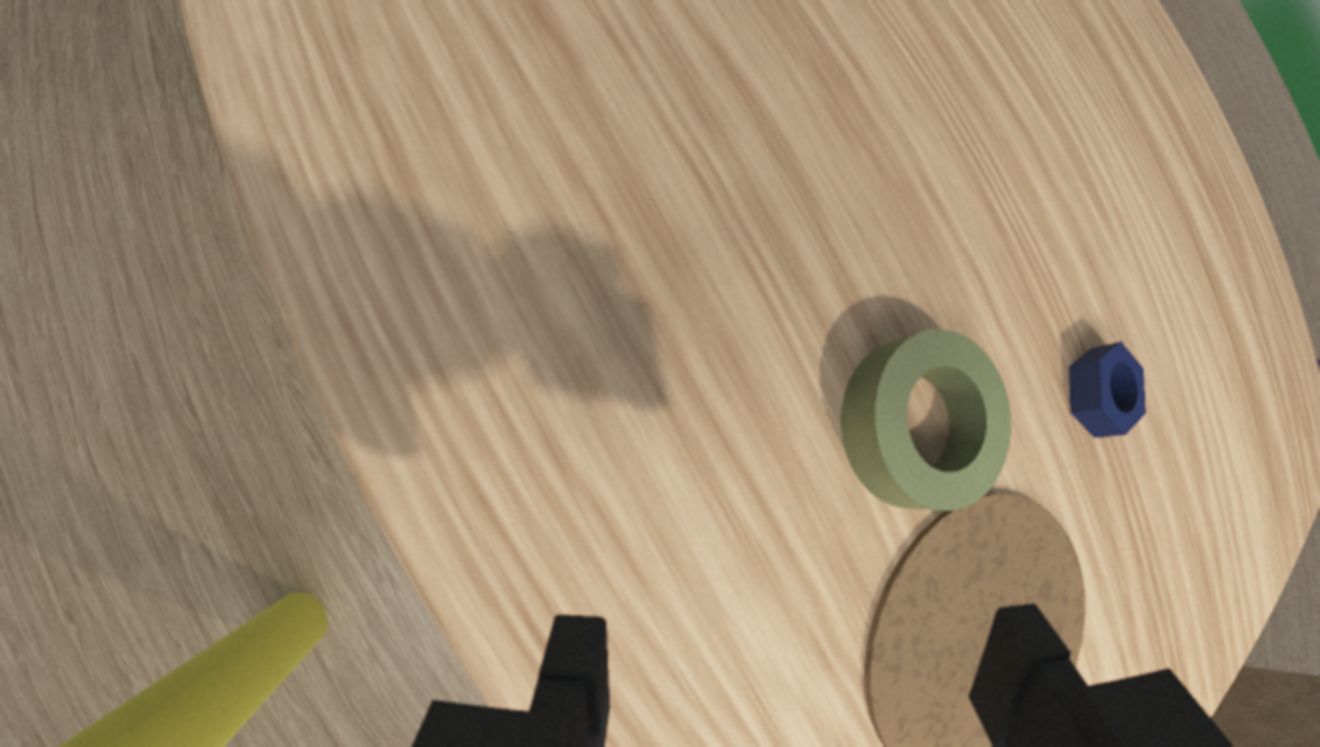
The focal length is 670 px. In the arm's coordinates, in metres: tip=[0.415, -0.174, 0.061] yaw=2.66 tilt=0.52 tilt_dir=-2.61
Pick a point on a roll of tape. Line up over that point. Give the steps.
Roll of tape: at (886, 430)
Spot straight below the gripper: (668, 590)
Gap right in the picture ≈ 0.058 m
Gap up in the picture ≈ 0.045 m
Picture right, in the arm's axes = (cos(yaw), sin(yaw)) = (cos(2.66), sin(2.66)) = (-0.886, 0.463)
Picture up, in the arm's axes = (-sin(yaw), cos(yaw)) = (-0.463, -0.886)
Move = gap right × picture right + gap up × picture up = 0.058 × (-0.886, 0.463) + 0.045 × (-0.463, -0.886) = (-0.072, -0.013) m
Target = tip + move = (0.415, -0.174) + (-0.072, -0.013) = (0.343, -0.187) m
Length of the move = √((-0.072)² + (-0.013)²) = 0.073 m
Lined up before the move (within 0.02 m)? 0.073 ≥ 0.02, so no
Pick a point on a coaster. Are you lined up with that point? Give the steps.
Coaster: at (956, 613)
Spot straight below the gripper: (668, 590)
Gap right in the picture ≈ 0.098 m
Gap up in the picture ≈ -0.014 m
Picture right, in the arm's axes = (cos(yaw), sin(yaw)) = (cos(2.66), sin(2.66)) = (-0.886, 0.463)
Picture up, in the arm's axes = (-sin(yaw), cos(yaw)) = (-0.463, -0.886)
Move = gap right × picture right + gap up × picture up = 0.098 × (-0.886, 0.463) + (-0.014) × (-0.463, -0.886) = (-0.080, 0.058) m
Target = tip + move = (0.415, -0.174) + (-0.080, 0.058) = (0.335, -0.116) m
Length of the move = √((-0.080)² + 0.058²) = 0.099 m
Lined up (within 0.02 m)? 0.099 ≥ 0.02, so no
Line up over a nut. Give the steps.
Nut: at (1096, 392)
Spot straight below the gripper: (668, 590)
Gap right in the picture ≈ 0.163 m
Gap up in the picture ≈ 0.060 m
Picture right, in the arm's axes = (cos(yaw), sin(yaw)) = (cos(2.66), sin(2.66)) = (-0.886, 0.463)
Picture up, in the arm's axes = (-sin(yaw), cos(yaw)) = (-0.463, -0.886)
Move = gap right × picture right + gap up × picture up = 0.163 × (-0.886, 0.463) + 0.060 × (-0.463, -0.886) = (-0.172, 0.022) m
Target = tip + move = (0.415, -0.174) + (-0.172, 0.022) = (0.243, -0.152) m
Length of the move = √((-0.172)² + 0.022²) = 0.173 m
Lined up before the move (within 0.02 m)? 0.173 ≥ 0.02, so no
